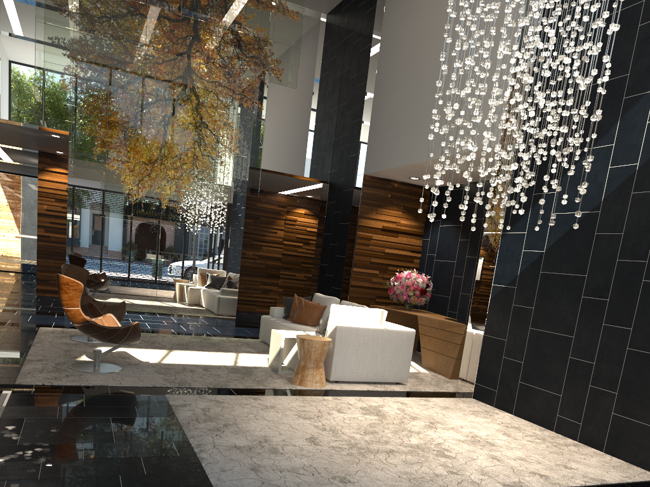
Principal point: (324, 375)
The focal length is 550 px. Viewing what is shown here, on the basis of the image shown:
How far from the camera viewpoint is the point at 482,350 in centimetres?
614

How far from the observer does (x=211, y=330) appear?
30.3 ft

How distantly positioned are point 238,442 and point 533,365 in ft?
10.4

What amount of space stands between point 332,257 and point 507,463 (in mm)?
6511

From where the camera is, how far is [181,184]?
820 cm

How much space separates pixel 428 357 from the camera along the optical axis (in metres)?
7.92

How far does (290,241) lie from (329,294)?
12.1 feet

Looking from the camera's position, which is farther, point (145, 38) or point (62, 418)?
point (145, 38)

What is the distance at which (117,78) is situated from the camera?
24.8ft

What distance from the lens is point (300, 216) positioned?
13.0 meters

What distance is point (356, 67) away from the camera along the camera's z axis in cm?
919

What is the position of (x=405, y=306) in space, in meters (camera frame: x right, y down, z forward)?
(1.29, -1.10, 8.79)

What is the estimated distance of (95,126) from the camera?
7589mm

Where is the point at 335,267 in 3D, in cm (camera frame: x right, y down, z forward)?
(19, -190, 972)

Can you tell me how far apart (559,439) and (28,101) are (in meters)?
8.46

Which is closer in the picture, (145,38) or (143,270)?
(145,38)

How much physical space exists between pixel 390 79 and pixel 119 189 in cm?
431

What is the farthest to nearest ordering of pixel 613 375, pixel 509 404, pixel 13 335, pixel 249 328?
1. pixel 249 328
2. pixel 13 335
3. pixel 509 404
4. pixel 613 375

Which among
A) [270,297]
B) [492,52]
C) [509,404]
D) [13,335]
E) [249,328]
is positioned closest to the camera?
[509,404]

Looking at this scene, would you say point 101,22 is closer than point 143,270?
Yes

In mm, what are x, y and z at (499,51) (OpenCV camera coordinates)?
(1287, -2385, 4028)

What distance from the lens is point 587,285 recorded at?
4895 mm

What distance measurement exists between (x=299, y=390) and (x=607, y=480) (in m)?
2.93
